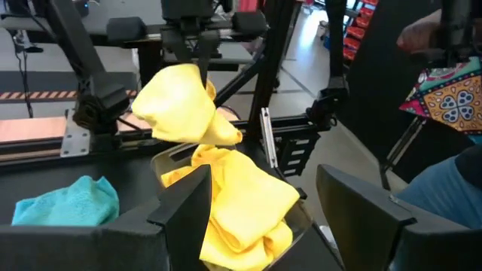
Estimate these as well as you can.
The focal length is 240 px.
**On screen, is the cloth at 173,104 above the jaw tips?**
Yes.

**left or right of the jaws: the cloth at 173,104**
Left.

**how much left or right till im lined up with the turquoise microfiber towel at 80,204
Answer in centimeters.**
26.2 centimeters to the left.

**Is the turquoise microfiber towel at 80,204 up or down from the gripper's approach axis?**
Down.

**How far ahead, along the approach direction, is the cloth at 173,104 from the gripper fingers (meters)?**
0.169 meters.

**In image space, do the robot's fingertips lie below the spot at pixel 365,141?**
Yes.

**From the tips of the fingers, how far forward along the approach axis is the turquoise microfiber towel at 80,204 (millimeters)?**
219 millimeters.

